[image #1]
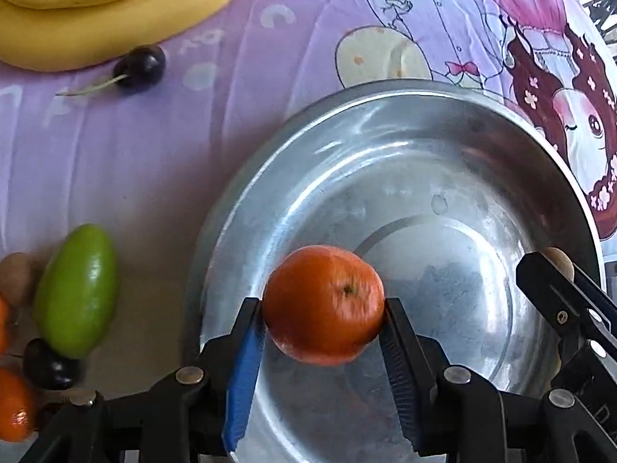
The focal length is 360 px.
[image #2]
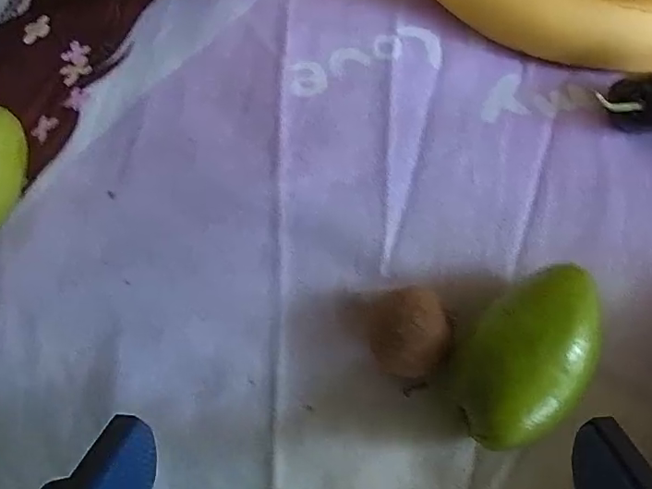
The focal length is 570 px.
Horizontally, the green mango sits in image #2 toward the right.
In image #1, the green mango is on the left.
